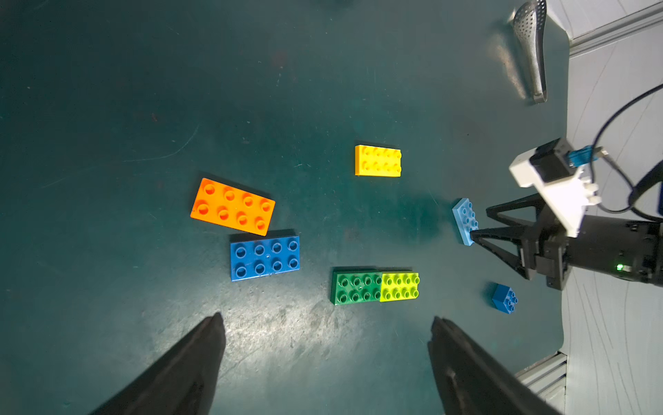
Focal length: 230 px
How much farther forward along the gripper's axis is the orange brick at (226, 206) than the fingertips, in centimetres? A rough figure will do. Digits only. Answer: 12
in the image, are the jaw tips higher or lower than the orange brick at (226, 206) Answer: lower
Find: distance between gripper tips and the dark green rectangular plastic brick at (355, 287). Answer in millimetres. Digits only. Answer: 173
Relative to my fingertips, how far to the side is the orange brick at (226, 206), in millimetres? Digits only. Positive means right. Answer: -90
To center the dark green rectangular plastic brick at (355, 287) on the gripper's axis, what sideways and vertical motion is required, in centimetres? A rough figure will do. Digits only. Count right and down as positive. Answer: [3, 11]
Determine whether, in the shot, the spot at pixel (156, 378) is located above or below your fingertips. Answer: below
